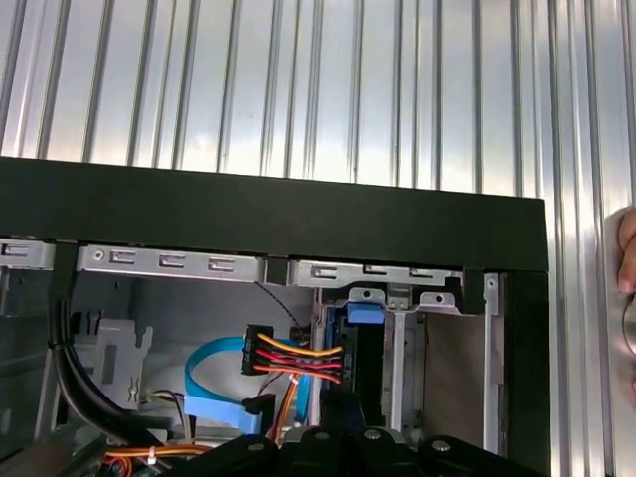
the disk seen at x=343, y=348 vs the spot at x=267, y=82, which is further away
Tell me briefly.
The spot at x=267, y=82, I'd say.
What's the range from the camera to the spot at x=370, y=299? In cm, please. Tell me briefly.
18.9 cm or so.
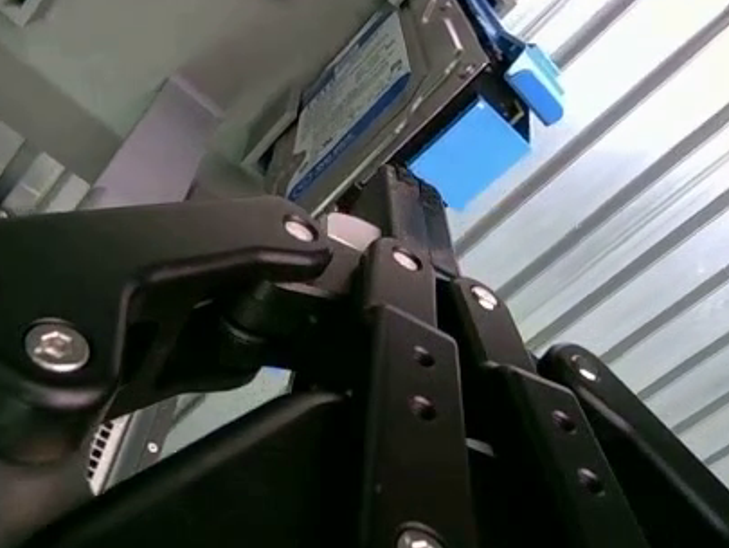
the disk seen at x=377, y=103 vs the spot at x=522, y=148, which is further away
Tell me briefly.
The disk seen at x=377, y=103, I'd say.
What's the range from the camera to the spot at x=371, y=437? In cm, please. Tell me briefly.
7.8 cm or so.
